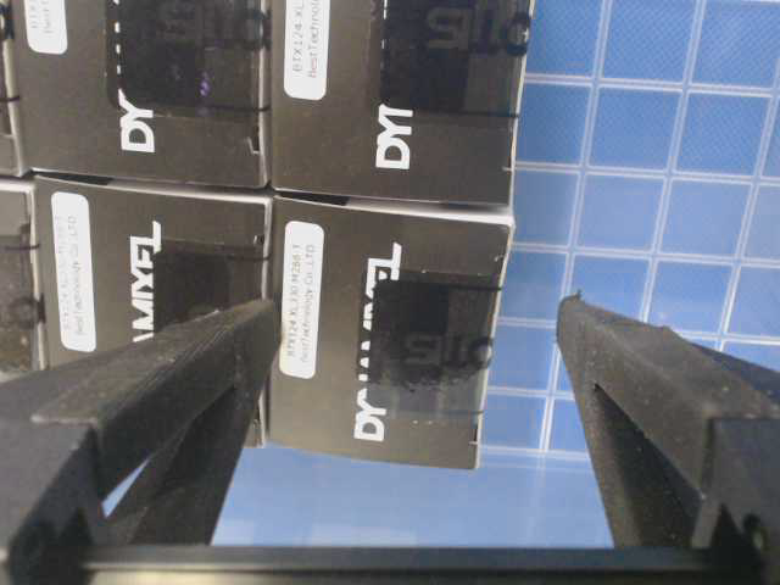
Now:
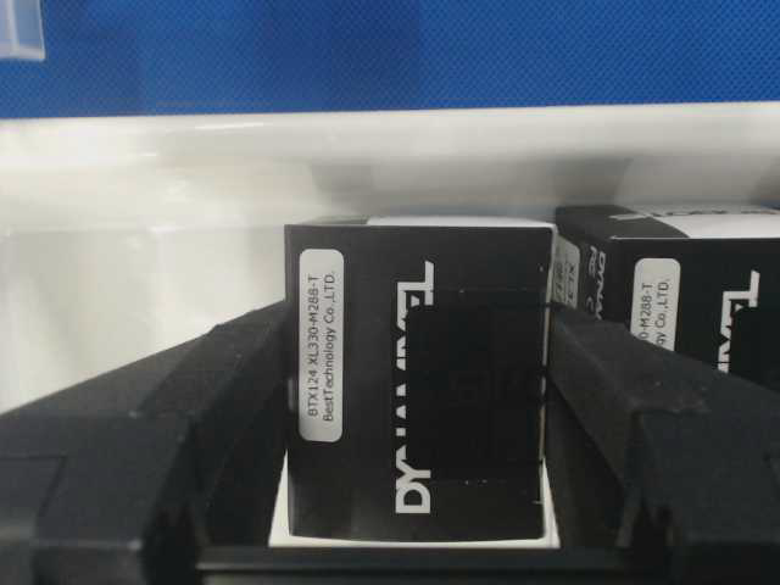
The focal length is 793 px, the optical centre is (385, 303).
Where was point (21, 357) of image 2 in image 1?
out of view
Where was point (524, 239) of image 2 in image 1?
moved
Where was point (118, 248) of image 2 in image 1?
out of view
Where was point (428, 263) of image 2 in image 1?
moved
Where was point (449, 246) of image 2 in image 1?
moved
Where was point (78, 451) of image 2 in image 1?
on the gripper
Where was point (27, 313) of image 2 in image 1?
out of view
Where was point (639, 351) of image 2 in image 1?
on the gripper
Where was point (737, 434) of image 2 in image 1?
on the gripper
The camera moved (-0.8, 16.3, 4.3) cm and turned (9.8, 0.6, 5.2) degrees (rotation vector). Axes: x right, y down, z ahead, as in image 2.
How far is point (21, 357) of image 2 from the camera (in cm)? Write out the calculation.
Match in image 1: out of view, so can't triangulate
Depth ≈ 20.1 cm
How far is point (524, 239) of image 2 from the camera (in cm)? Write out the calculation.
Match in image 1: it moved, so can't triangulate
Depth ≈ 13.7 cm
